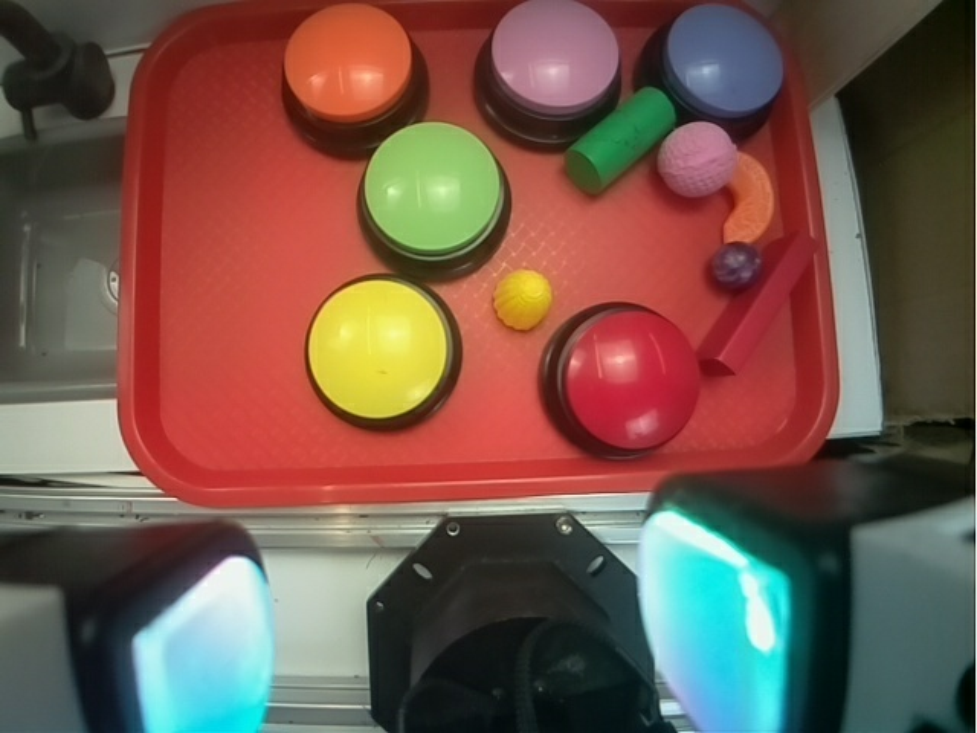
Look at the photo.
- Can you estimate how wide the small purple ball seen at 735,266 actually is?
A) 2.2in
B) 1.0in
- B
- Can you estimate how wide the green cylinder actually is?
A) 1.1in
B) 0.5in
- A
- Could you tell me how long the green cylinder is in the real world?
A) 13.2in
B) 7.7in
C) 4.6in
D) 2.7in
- D
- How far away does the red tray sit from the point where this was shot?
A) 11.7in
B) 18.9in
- A
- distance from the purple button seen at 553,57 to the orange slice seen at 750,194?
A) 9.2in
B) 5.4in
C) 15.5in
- B
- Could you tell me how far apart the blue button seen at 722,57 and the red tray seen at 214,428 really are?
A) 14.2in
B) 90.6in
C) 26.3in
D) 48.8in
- A
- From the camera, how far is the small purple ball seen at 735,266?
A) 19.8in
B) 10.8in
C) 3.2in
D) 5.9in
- B
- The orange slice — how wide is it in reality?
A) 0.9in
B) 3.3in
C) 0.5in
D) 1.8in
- A
